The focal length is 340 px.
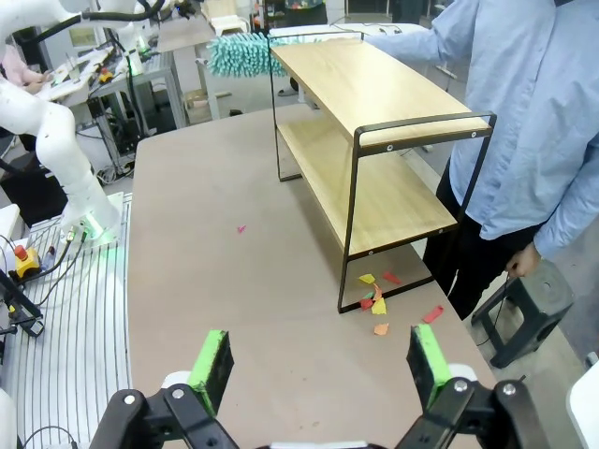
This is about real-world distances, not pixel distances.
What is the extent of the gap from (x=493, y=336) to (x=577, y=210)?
100.3 cm

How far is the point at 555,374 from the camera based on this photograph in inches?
45.14

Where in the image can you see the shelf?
(373, 119)

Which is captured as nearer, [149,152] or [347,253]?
[347,253]

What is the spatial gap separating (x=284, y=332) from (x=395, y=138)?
377 millimetres

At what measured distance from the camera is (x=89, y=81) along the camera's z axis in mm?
1954

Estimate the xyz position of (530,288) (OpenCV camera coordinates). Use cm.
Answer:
(89.1, 21.5, 107.5)

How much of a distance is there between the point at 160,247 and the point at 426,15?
4.664m

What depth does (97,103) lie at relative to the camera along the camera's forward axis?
201.4 centimetres

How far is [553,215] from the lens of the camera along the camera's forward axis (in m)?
0.578

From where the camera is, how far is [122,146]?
2.275m

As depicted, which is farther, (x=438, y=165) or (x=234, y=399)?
(x=438, y=165)

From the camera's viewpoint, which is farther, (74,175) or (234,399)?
(74,175)

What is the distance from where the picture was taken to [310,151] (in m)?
0.654

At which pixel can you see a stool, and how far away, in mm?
(525, 309), 1078 mm

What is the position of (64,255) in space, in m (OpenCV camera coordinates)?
(-0.696, 0.069, 0.830)

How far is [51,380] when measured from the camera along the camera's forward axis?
2.000 ft

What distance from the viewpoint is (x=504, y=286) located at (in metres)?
1.215

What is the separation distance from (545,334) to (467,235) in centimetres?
84.8
